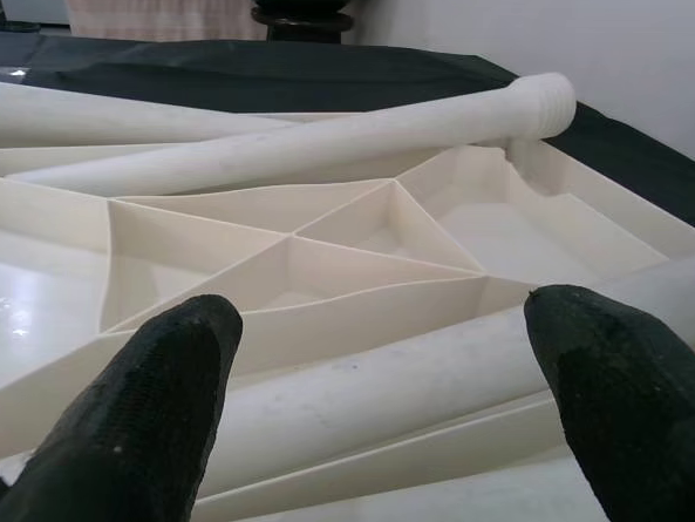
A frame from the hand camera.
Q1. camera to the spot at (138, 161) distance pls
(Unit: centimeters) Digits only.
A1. 27.4

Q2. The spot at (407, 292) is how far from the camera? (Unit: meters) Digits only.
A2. 0.201

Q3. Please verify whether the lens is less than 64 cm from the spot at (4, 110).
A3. Yes

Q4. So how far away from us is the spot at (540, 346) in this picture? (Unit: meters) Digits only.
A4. 0.092

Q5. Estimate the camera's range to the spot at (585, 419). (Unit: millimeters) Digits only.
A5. 77

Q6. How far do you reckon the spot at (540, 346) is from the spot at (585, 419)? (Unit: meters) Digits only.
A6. 0.018

